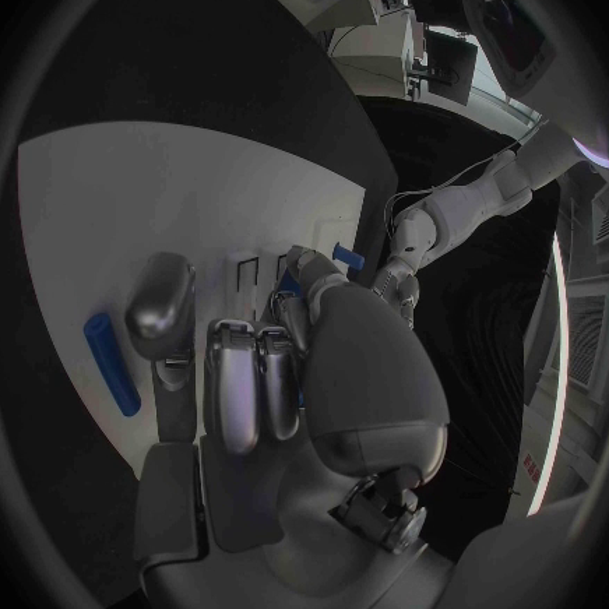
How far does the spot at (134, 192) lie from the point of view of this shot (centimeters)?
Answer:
I'd estimate 6.1 cm.
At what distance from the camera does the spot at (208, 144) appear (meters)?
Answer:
Roughly 0.084 m.
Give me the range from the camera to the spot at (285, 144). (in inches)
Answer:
5.3 in.
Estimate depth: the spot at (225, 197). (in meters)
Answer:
Estimated at 0.108 m.
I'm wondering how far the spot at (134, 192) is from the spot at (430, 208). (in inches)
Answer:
Best guess: 19.0 in.
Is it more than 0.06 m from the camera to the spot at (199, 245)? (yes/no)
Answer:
yes
